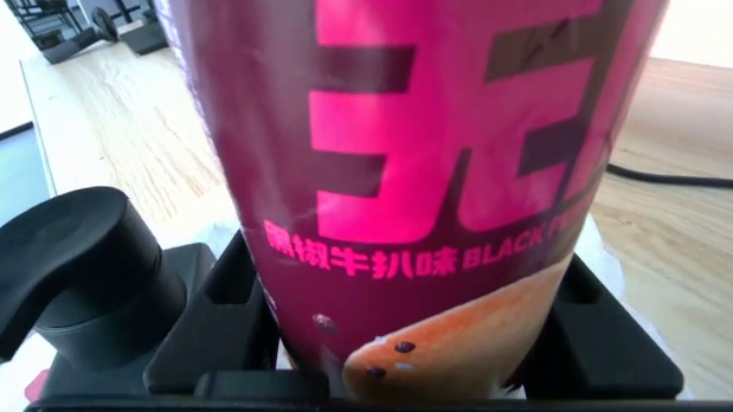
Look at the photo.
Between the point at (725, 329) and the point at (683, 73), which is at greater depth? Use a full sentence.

Seen from the camera, of the point at (725, 329) and the point at (683, 73) the further one is the point at (683, 73).

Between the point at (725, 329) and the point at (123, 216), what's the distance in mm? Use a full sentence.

Measured point to point, the point at (725, 329) and the point at (123, 216) are 235 millimetres apart.

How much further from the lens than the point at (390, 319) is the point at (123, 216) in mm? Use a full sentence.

The additional distance from the camera to the point at (123, 216), beyond the point at (390, 319), is 29 millimetres.

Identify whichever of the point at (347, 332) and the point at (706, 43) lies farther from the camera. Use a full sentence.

Checking the point at (347, 332) against the point at (706, 43), the farther from the camera turns out to be the point at (706, 43).

